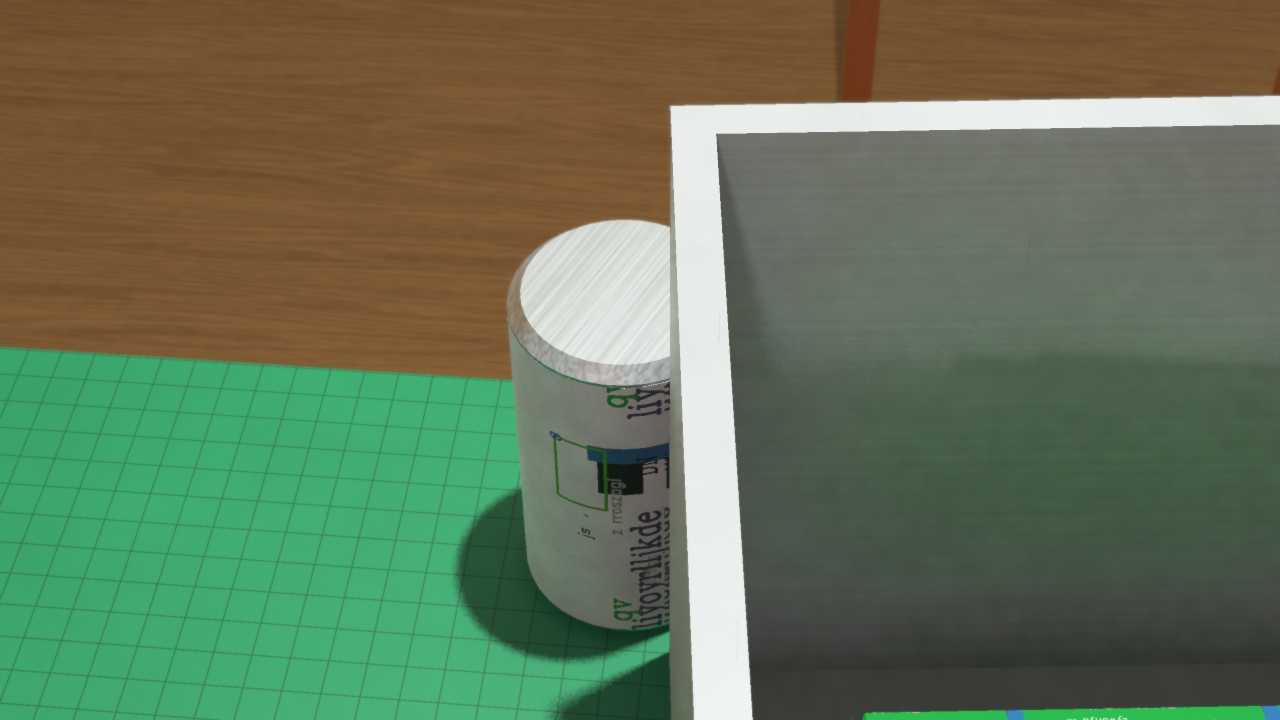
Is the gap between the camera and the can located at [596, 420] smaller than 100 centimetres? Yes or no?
yes
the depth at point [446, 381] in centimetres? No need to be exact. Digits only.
71
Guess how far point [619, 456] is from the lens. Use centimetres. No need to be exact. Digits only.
57
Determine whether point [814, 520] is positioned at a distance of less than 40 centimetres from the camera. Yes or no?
no
